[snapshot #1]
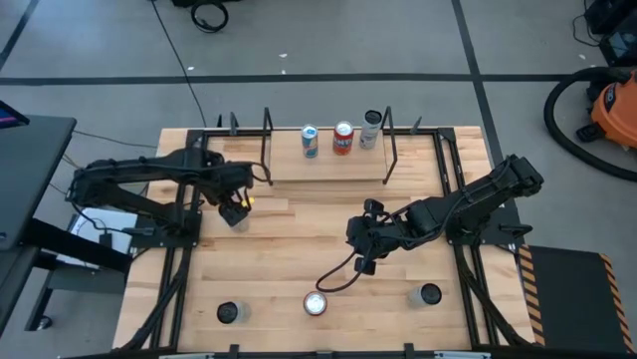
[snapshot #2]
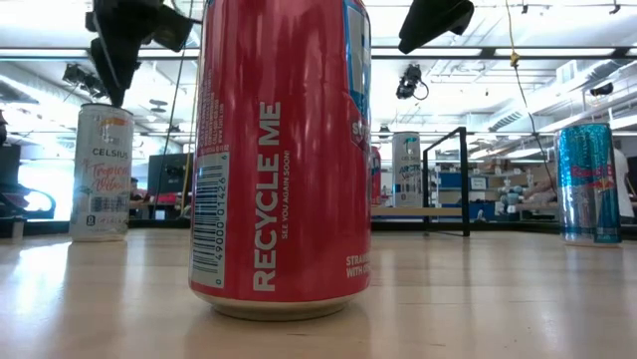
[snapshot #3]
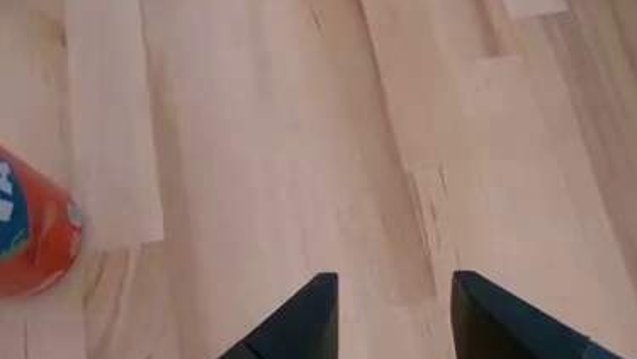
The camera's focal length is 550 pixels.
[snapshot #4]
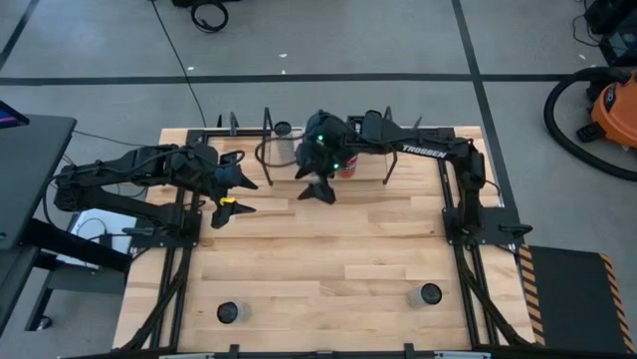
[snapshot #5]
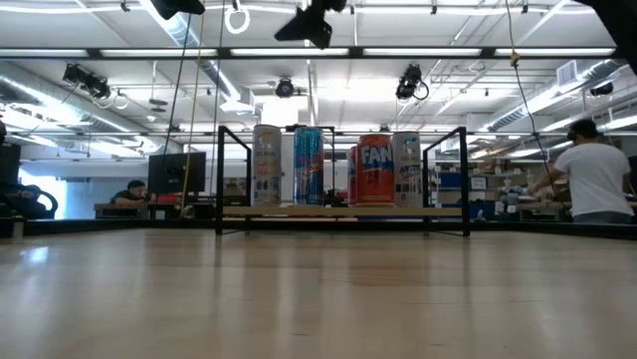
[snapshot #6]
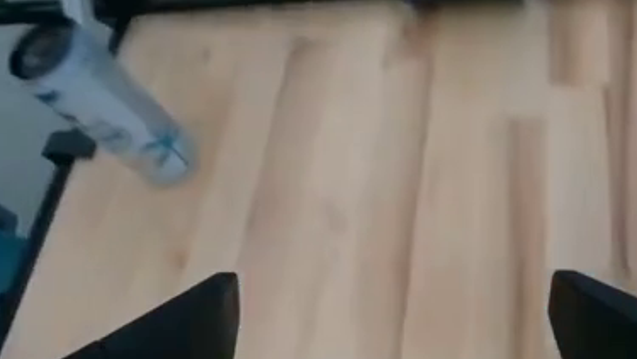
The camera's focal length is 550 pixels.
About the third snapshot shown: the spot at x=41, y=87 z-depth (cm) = 33.7
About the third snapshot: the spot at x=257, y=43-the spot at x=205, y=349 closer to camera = spot at x=205, y=349
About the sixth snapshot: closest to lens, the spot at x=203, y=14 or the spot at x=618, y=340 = spot at x=618, y=340
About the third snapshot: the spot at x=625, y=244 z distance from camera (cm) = 30.6
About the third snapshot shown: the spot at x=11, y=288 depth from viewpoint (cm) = 26.4
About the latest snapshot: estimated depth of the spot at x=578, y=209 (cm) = 38.0
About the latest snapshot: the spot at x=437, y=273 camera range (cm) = 39.0
